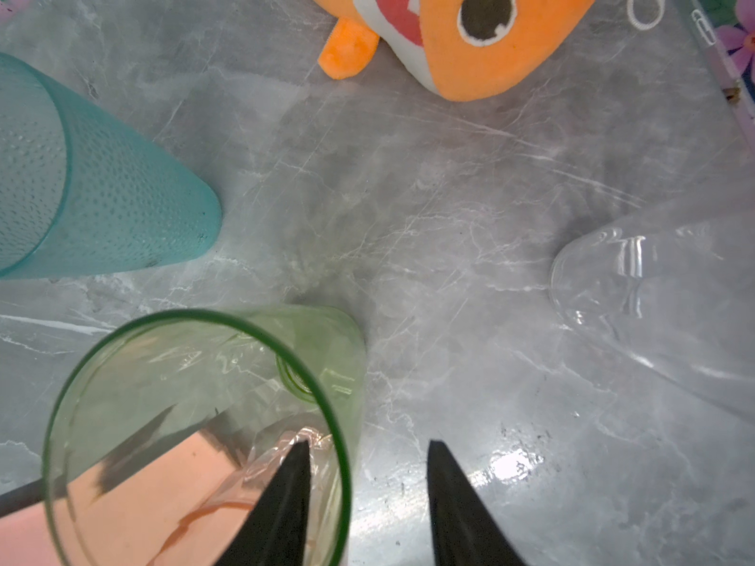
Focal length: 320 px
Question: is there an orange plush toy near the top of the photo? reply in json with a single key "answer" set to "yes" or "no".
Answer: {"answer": "yes"}

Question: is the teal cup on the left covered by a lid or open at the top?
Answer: open at the top

Question: Identify whether the orange plush fish at <457, 40> is left or right of the gripper in the image.
Answer: Right.

Question: wrist camera vertical offset from the gripper axis to the orange plush fish at <457, 40>
Roughly is fine.
Answer: Up: 11 cm.

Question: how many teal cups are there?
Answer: just one

